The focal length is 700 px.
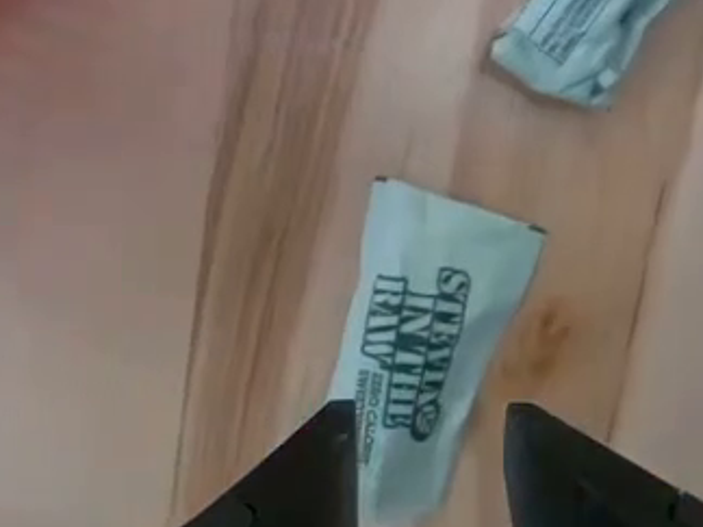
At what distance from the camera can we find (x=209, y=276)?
0.430 feet

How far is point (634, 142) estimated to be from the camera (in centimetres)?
12.9

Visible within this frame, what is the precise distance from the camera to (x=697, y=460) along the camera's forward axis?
13.7cm

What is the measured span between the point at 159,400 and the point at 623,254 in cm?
9.2

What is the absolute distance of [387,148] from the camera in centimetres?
12.9

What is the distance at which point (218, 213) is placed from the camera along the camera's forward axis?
130 millimetres

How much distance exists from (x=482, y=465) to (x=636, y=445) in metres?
0.031

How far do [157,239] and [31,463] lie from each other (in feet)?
0.166

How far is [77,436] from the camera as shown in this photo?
13.4cm

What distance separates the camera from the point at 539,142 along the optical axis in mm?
129

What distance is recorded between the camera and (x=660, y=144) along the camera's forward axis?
0.129m

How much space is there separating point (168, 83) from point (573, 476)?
3.71 inches

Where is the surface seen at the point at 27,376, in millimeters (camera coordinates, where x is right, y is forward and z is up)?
(-61, 133, -21)

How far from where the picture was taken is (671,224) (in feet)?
0.430

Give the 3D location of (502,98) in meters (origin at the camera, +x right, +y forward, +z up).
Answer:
(0.027, 0.128, 0.030)

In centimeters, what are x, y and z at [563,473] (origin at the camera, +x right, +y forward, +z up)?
(2.4, 7.9, -2.4)

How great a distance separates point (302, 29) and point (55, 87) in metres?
0.045

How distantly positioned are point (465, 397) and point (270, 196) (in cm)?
5.3
